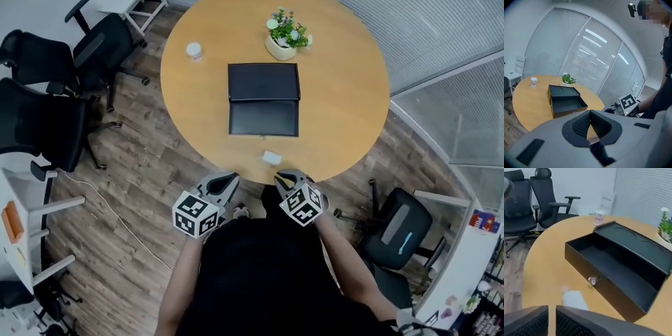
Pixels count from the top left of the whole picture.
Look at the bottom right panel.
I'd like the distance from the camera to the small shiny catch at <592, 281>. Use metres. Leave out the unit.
0.232

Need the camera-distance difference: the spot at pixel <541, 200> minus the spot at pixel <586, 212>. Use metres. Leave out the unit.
-0.696

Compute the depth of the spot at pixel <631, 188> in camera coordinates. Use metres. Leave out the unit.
1.218

